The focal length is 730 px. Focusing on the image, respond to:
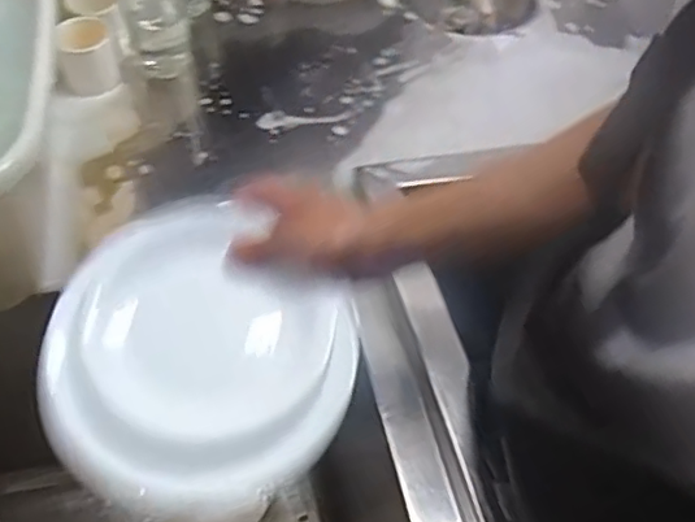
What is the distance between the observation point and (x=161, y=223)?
0.59 metres

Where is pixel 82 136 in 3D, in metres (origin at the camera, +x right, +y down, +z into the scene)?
(-0.287, -0.134, 0.769)

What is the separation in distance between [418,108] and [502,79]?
0.12 meters

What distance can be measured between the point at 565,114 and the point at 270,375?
1.762 ft

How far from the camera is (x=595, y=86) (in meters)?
0.88

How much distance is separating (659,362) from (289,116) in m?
0.60

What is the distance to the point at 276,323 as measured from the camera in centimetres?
54.6

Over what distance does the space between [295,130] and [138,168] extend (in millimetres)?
176

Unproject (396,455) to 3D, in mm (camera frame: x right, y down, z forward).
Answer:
(38, 155, 588)

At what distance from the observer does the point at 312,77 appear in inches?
33.58

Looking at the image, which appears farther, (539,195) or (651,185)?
(539,195)

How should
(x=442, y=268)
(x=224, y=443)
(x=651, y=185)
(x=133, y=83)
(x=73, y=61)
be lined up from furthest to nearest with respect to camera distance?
1. (x=133, y=83)
2. (x=73, y=61)
3. (x=442, y=268)
4. (x=224, y=443)
5. (x=651, y=185)

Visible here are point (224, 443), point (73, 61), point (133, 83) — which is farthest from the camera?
point (133, 83)

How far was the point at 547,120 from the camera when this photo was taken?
0.88 m

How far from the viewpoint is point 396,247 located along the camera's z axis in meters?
0.54

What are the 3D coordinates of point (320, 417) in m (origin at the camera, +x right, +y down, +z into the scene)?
(-0.020, 0.111, 0.516)

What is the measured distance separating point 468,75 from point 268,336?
477 mm

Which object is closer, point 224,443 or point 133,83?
point 224,443

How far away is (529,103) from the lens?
34.50 inches

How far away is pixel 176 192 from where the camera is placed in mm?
741

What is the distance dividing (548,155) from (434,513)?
0.29 metres

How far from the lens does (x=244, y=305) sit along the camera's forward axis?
1.838ft

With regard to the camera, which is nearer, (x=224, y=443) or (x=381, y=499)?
(x=224, y=443)
